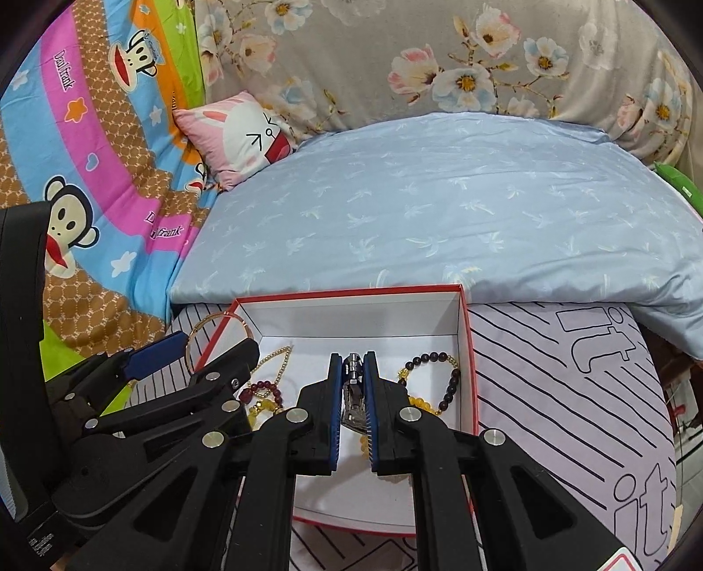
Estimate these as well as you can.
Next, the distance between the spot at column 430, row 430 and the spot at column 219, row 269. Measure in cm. Around 40.3 centimeters.
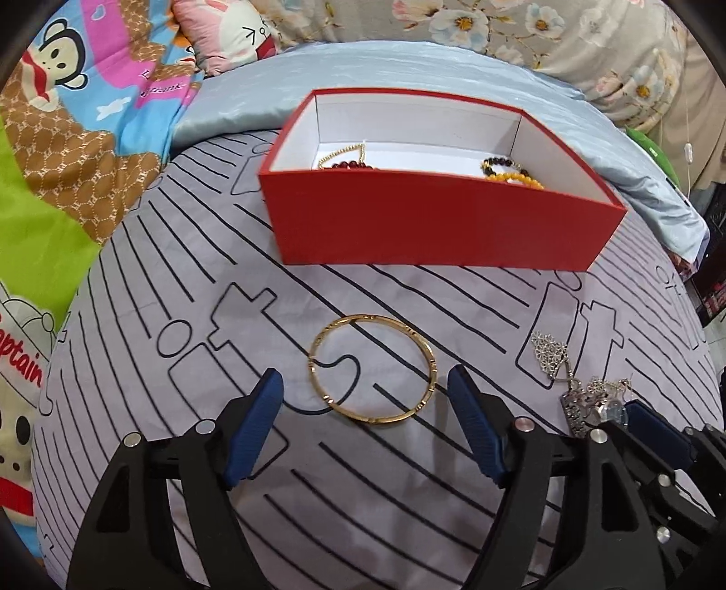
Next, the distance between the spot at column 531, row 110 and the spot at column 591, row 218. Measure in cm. Around 37.1 centimeters.
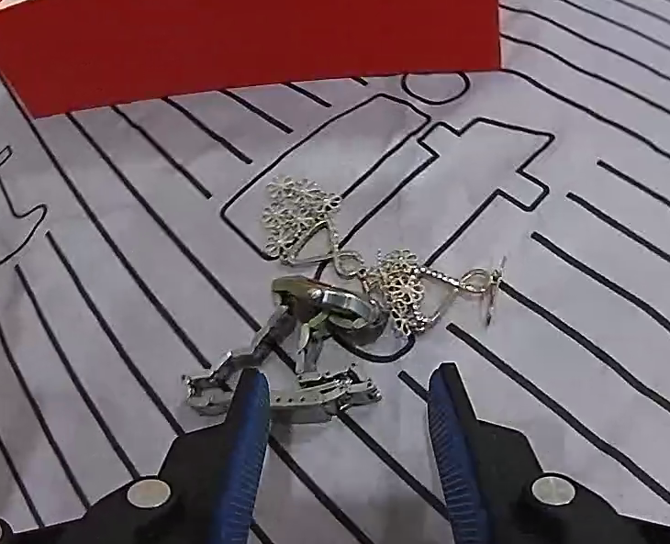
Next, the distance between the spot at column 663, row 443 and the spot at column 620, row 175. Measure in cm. Around 8.5 centimeters.
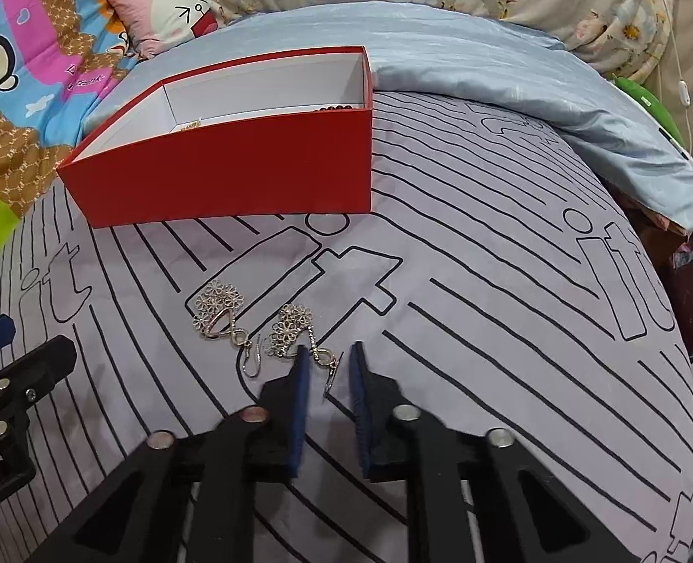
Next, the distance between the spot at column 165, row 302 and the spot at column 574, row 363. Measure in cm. Around 21.3 centimeters.
